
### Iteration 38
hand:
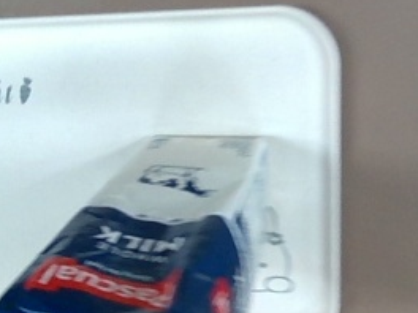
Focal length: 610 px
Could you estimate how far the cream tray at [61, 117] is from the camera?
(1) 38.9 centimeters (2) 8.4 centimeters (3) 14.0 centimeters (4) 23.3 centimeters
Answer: 1
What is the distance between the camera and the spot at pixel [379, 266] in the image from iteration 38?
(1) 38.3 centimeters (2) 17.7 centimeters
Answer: 1

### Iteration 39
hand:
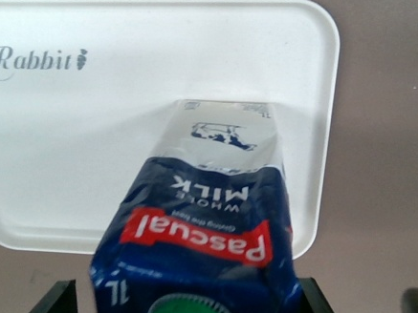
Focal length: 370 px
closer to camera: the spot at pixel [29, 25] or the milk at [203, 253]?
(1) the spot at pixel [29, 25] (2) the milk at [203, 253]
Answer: 2
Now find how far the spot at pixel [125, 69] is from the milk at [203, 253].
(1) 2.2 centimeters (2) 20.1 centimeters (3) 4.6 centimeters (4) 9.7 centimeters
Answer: 2
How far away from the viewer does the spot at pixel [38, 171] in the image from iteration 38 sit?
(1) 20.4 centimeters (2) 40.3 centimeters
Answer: 2
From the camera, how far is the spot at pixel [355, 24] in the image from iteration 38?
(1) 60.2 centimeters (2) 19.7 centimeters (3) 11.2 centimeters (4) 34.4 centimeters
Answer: 4
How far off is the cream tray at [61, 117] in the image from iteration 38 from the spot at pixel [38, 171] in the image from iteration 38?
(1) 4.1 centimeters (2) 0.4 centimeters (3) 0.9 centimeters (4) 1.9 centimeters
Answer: 1
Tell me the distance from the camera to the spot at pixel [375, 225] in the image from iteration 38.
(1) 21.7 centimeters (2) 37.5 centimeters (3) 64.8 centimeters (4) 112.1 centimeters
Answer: 2
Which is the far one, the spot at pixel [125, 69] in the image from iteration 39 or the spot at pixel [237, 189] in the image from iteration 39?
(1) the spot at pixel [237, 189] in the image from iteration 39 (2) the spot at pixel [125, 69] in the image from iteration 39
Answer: 2
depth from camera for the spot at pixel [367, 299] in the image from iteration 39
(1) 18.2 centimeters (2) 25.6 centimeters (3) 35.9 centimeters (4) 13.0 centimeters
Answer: 3
